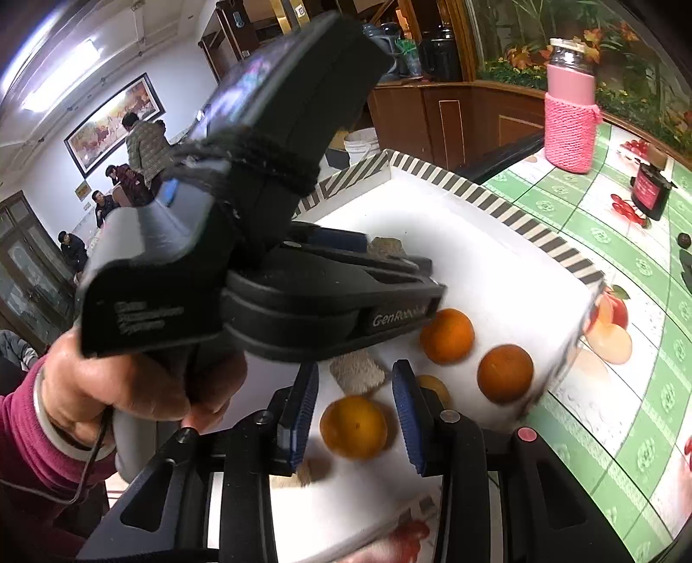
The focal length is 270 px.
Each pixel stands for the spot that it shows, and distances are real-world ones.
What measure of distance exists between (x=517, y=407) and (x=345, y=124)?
149 mm

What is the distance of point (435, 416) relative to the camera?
80mm

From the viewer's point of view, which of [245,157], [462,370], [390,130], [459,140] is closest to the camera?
[245,157]

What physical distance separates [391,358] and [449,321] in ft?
0.136

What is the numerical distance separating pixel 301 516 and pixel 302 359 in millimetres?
115

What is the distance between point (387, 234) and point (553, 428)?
0.613ft

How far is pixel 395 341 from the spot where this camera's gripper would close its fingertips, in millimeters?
40

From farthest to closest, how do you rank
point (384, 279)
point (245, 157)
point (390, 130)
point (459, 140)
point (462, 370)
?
point (390, 130), point (459, 140), point (462, 370), point (384, 279), point (245, 157)

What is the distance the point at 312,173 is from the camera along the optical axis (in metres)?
0.060

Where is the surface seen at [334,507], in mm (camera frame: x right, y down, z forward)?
(-10, 110, 109)

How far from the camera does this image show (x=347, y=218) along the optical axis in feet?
0.774

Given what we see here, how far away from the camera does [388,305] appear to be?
78 mm

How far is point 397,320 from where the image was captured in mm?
85

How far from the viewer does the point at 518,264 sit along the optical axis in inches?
6.63

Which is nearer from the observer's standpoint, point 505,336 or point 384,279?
point 384,279

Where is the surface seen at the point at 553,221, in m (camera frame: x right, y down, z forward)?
(0.193, -0.073, 0.195)

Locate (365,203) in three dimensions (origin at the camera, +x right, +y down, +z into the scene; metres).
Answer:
(0.012, -0.090, 0.243)

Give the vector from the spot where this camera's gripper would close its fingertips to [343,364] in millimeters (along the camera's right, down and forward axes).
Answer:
(-6, -1, 11)

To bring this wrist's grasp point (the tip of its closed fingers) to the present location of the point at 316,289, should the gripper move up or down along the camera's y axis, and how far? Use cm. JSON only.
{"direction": "up", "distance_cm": 3.8}

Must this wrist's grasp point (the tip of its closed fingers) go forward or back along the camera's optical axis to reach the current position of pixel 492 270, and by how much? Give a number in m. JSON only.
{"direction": "forward", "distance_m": 0.042}

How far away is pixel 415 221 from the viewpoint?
21.6 cm

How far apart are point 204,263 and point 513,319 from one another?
0.548ft

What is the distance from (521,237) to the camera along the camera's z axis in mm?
161

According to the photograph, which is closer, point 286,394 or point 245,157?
point 245,157

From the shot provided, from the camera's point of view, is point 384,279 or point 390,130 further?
point 390,130

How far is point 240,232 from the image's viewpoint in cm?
5.3

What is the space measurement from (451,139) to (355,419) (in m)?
1.419
